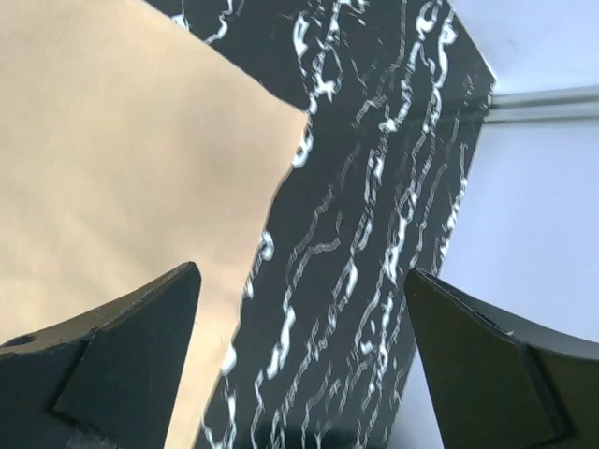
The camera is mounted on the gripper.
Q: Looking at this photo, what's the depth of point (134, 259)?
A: 0.198 m
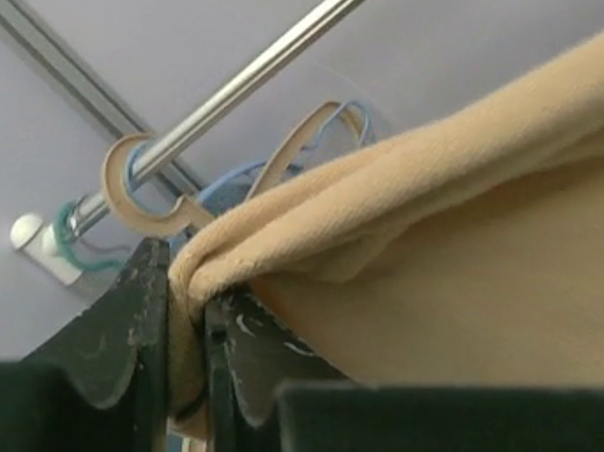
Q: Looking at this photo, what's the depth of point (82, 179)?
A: 0.612 m
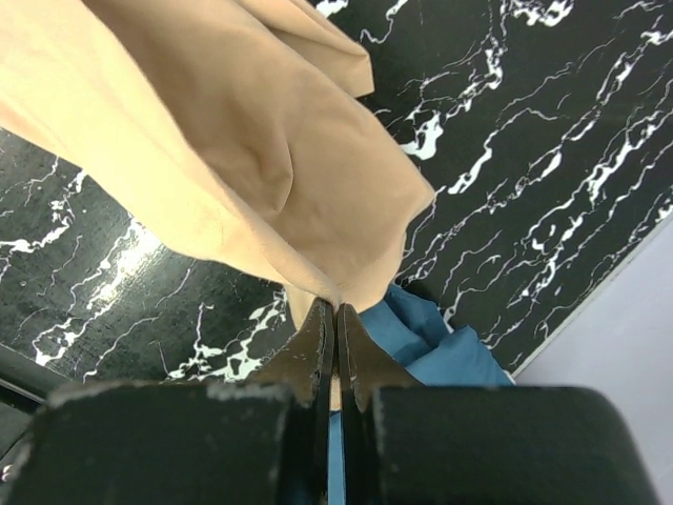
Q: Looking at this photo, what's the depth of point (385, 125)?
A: 0.334 m
